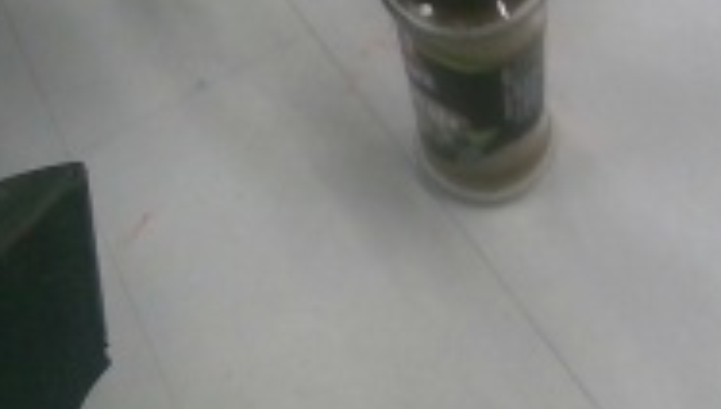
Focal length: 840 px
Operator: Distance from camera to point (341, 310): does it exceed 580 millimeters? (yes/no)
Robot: No.
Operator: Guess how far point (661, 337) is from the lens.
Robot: About 215 millimeters.
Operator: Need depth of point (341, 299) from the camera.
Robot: About 237 millimeters.
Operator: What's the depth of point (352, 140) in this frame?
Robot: About 265 millimeters.
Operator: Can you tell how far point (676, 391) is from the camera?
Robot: About 207 millimeters.
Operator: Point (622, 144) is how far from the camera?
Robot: About 247 millimeters.
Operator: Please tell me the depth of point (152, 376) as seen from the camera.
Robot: About 236 millimeters.
